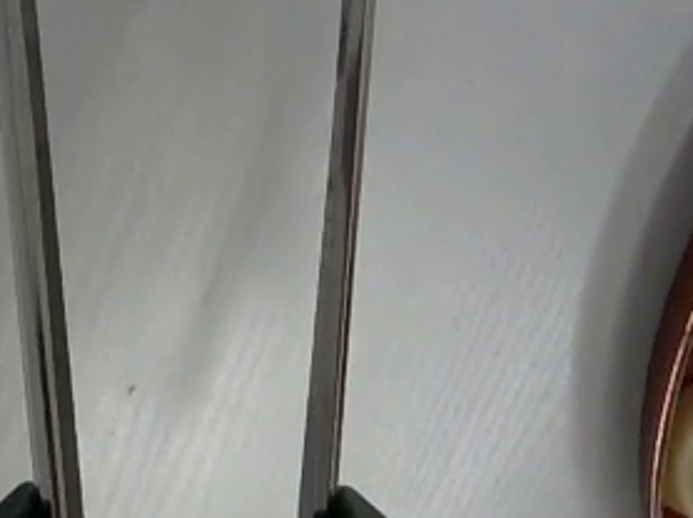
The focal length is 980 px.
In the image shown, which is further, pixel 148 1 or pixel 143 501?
pixel 143 501

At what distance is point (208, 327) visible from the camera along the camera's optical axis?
9.22 inches

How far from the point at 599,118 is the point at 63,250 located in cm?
12.6

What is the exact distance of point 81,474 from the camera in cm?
23.8

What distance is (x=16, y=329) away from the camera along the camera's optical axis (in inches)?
8.88

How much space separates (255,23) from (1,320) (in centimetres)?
8.9

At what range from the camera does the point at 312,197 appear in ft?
0.757

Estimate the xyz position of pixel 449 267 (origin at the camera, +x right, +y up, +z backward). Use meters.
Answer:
(0.024, -0.003, -0.241)

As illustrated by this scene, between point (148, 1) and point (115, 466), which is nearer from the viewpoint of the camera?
point (148, 1)

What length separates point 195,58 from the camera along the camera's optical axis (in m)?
0.218

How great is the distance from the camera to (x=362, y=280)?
9.35 inches

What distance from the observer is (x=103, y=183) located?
221 mm

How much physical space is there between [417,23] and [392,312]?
0.215ft

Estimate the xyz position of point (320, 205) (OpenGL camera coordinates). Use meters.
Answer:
(-0.007, 0.012, -0.231)

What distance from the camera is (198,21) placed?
0.710 feet

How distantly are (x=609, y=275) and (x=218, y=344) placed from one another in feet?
0.315

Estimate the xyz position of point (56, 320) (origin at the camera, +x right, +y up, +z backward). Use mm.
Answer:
(-69, -14, -227)

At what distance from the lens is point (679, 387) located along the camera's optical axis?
0.751 ft

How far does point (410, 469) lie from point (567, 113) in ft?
0.309

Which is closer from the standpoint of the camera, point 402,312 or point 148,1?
point 148,1
